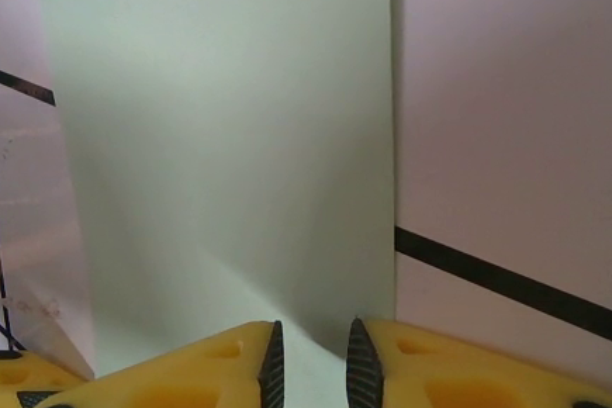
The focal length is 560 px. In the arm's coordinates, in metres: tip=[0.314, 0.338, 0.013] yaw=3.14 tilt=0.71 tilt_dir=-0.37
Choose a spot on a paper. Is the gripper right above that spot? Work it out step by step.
Paper: pixel (213, 52)
Where the gripper would land: (337, 336)
Error right in the picture ≈ -0.025 m
Error up in the picture ≈ 0.048 m
Picture right, in the arm's axes = (cos(yaw), sin(yaw)) = (cos(3.14), sin(3.14)) = (-1.000, 0.002)
Picture up, in the arm's axes = (-sin(yaw), cos(yaw)) = (-0.002, -1.000)
Move = error right * picture right + error up * picture up = -0.025 * (-1.000, 0.002) + 0.048 * (-0.002, -1.000) = (0.025, -0.048) m
New position = tip + move = (0.314, 0.338) + (0.025, -0.048) = (0.339, 0.290) m
Length of the move = sqrt(0.025^2 + (-0.048)^2) = 0.054 m
Lined up (within 0.02 m)? 0.054 >= 0.02, so no
